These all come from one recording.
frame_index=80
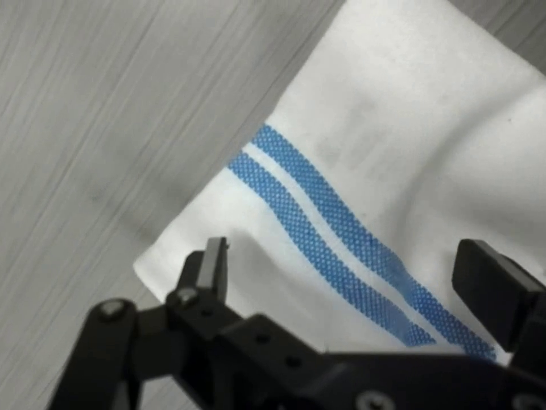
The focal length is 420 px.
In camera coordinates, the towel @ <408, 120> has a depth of 6.0 inches.
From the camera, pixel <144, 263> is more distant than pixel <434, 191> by 1.1 inches.
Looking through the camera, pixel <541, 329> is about 3.9 inches away.
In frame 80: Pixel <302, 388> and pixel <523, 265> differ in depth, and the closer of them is pixel <302, 388>.
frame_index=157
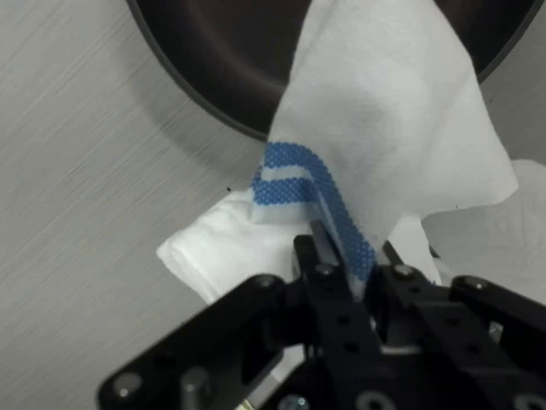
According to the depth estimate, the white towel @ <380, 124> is 5.7 inches from the camera.
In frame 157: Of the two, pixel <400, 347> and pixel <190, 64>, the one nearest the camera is pixel <400, 347>.
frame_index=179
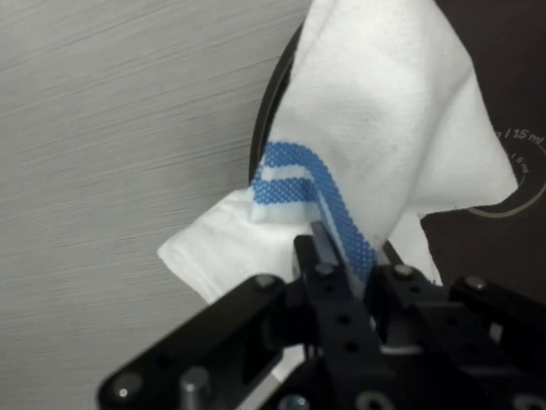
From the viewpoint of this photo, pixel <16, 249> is 15.7 inches away.
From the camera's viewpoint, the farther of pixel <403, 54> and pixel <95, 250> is pixel <95, 250>.
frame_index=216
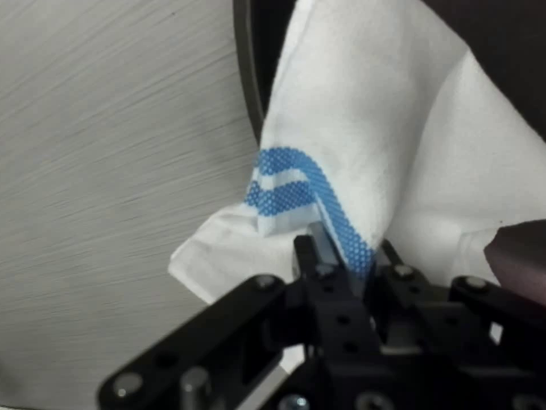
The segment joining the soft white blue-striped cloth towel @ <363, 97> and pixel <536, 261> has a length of 5.2 inches.
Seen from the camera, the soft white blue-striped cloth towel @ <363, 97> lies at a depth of 5.7 inches.
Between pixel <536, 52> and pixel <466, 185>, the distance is 2.4 inches.
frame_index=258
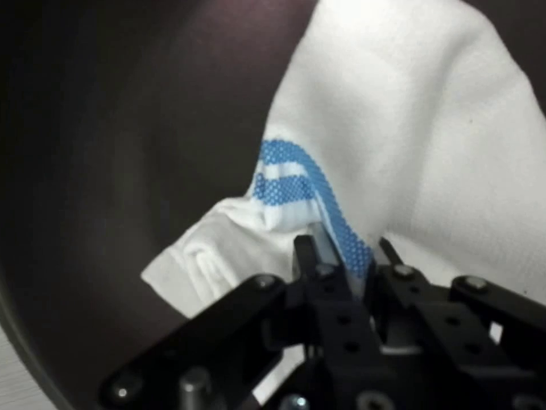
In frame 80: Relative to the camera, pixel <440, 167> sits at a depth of 6.2 inches.
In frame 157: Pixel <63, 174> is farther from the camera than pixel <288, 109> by 8.9 inches.
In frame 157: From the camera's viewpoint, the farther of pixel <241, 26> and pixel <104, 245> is pixel <104, 245>.
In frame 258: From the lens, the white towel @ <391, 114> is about 5.8 inches away.
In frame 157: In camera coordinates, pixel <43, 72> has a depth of 13.4 inches.
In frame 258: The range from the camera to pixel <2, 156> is 6.1 inches.
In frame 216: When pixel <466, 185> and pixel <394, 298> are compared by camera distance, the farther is pixel <466, 185>.
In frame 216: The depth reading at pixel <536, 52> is 6.6 inches.
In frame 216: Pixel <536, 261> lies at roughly 8.1 inches from the camera.
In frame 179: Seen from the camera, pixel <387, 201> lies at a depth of 6.0 inches.
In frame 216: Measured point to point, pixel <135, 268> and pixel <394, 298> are 9.9 inches apart.
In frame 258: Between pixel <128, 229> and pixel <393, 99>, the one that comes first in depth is pixel <393, 99>.
